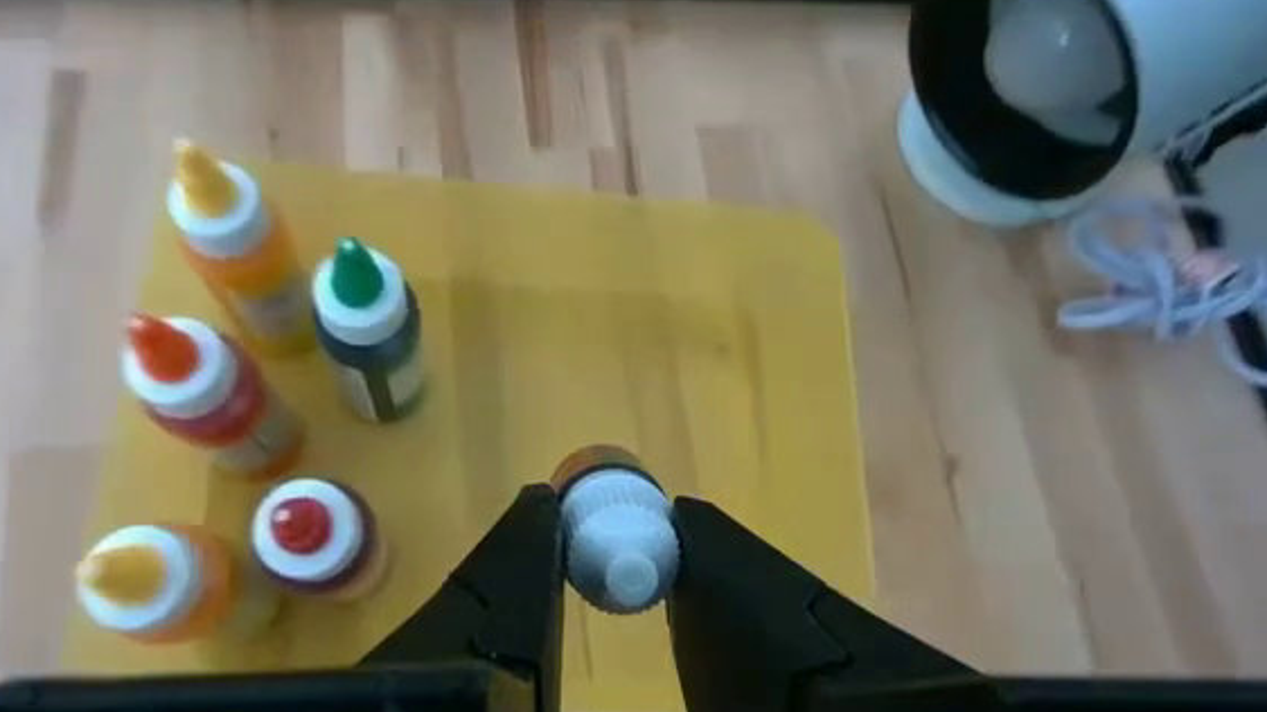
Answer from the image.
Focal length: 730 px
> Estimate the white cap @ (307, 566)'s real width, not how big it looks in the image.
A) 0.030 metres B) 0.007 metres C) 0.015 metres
A)
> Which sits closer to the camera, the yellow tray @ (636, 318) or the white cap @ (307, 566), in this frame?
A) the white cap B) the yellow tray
A)
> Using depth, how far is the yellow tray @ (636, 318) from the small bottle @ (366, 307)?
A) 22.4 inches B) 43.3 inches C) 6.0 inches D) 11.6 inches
C)
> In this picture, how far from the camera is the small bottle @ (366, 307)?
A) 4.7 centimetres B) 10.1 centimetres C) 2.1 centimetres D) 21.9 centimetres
D)
